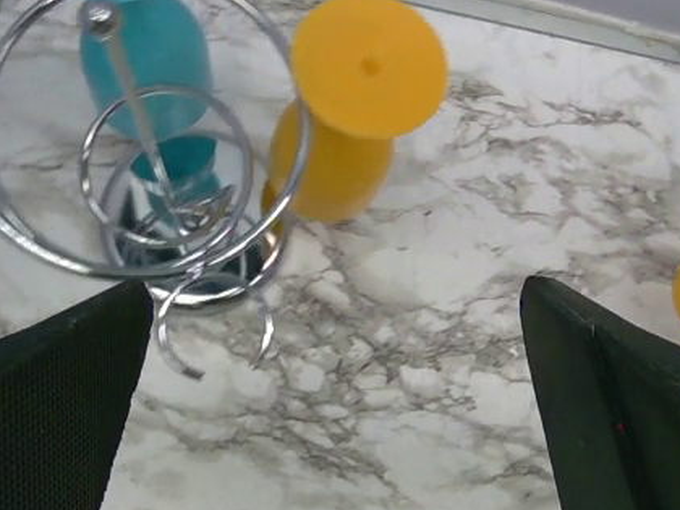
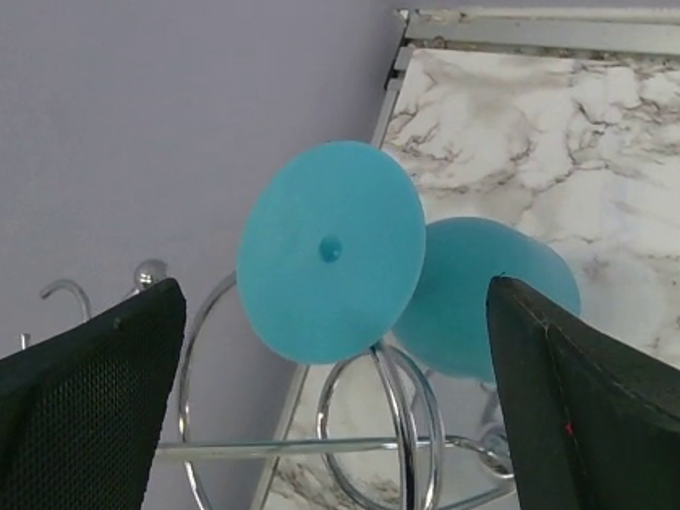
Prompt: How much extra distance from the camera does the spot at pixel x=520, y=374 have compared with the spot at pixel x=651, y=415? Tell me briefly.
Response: Estimated 5.0 centimeters.

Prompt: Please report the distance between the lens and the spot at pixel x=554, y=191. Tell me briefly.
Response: About 41.7 centimeters from the camera.

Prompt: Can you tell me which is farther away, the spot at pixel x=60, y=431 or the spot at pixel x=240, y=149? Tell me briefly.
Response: Probably the spot at pixel x=240, y=149.

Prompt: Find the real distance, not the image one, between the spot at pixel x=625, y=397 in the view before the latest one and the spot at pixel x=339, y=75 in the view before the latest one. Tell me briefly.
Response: About 22.6 centimeters apart.

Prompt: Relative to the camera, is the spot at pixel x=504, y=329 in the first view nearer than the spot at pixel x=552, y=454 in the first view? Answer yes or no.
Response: no

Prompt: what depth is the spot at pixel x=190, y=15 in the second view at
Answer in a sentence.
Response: The depth is 40.7 centimeters.

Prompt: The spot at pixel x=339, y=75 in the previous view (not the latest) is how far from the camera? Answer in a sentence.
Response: It's roughly 29.0 centimeters from the lens.

